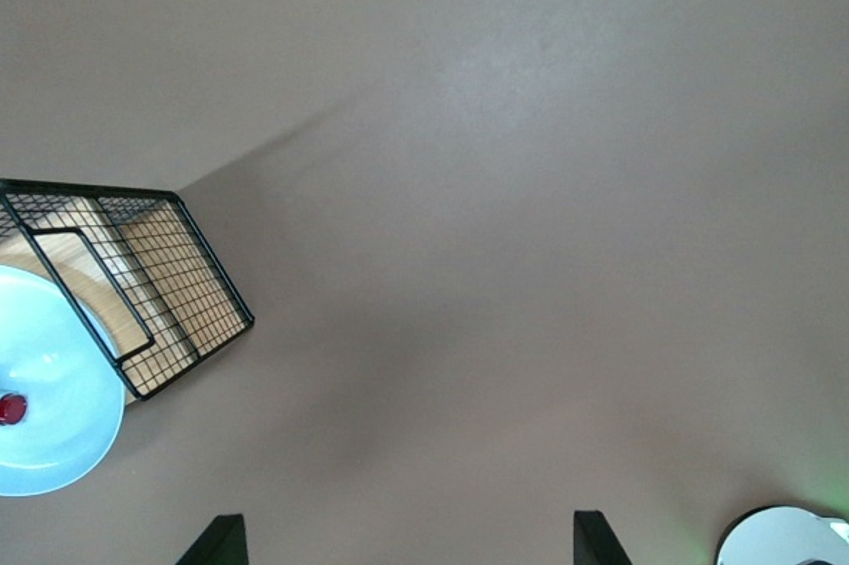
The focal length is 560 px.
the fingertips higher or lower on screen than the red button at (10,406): Lower.
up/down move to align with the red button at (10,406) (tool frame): 1.5 inches down.
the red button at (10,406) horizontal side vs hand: Left.
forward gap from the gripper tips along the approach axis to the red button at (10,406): 10.5 inches.
